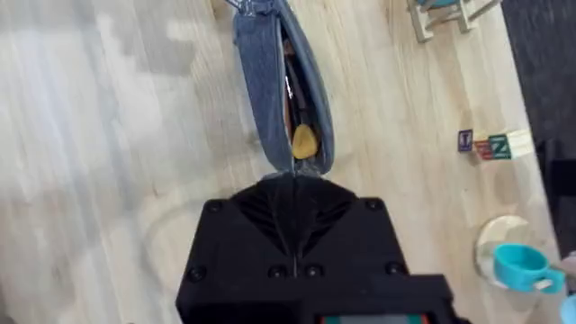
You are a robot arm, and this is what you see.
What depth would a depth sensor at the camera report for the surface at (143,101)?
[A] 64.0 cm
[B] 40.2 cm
B
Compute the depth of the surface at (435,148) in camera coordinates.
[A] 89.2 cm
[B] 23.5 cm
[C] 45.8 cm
C
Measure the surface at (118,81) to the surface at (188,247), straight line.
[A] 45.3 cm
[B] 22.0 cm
B
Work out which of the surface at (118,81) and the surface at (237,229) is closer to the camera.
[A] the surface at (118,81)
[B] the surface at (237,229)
B
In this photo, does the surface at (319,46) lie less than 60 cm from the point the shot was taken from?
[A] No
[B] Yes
B
